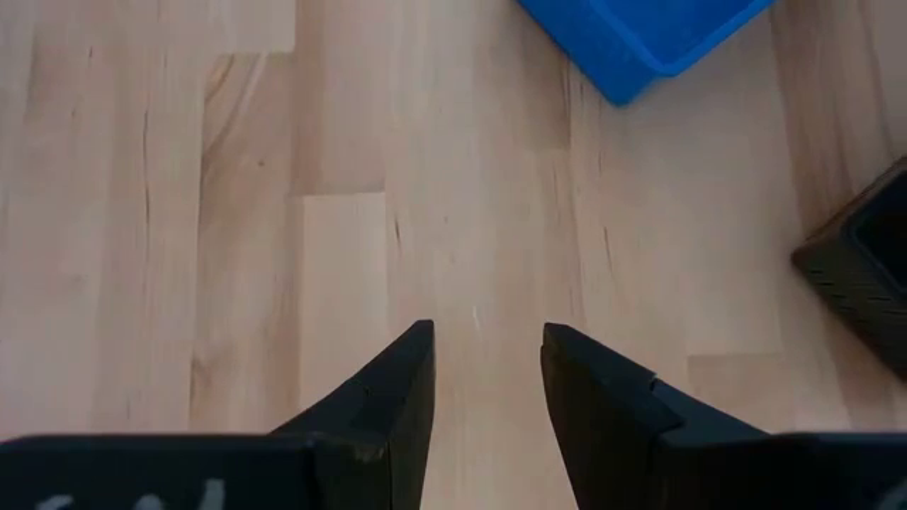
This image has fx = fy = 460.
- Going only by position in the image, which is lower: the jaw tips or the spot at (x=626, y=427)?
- The spot at (x=626, y=427)
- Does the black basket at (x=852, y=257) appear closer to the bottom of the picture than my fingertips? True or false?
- False
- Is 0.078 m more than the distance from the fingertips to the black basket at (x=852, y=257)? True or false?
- False
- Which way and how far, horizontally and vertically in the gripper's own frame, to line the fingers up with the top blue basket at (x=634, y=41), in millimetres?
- Right 62 mm, up 72 mm
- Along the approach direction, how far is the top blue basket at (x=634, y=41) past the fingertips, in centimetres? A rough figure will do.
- 10 cm
